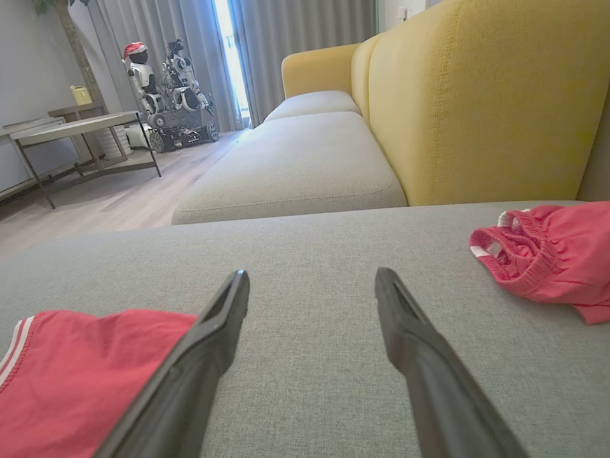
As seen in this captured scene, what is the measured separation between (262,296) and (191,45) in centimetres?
404.9

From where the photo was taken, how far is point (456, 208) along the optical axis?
48.1 cm

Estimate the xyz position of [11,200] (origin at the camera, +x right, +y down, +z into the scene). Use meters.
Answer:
(-2.269, -0.221, 2.373)

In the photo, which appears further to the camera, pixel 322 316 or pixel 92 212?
pixel 92 212

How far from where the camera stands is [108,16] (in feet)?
11.297

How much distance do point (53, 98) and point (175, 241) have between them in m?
3.294

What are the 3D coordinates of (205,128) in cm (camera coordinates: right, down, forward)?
(-106.8, -107.1, 344.8)

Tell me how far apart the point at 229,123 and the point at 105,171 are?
175.7cm

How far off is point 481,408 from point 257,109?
161.70 inches

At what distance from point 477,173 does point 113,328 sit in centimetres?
62.0

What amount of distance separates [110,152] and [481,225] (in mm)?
3574

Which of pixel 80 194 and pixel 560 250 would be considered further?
pixel 80 194

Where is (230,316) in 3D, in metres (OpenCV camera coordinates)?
(-0.021, 0.024, 0.086)

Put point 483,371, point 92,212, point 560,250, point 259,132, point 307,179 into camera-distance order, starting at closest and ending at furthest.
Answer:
point 483,371
point 560,250
point 307,179
point 259,132
point 92,212

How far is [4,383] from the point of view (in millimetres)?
253

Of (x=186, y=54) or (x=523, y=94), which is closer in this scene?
(x=523, y=94)

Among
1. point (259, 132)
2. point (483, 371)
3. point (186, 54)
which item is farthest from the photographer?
point (186, 54)

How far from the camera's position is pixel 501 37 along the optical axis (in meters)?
0.499

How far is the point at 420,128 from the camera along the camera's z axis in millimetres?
618

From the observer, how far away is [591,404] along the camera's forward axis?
0.627 feet

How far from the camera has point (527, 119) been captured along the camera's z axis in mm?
539

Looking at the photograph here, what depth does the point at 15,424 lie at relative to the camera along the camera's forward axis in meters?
0.214

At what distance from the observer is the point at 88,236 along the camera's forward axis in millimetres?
598
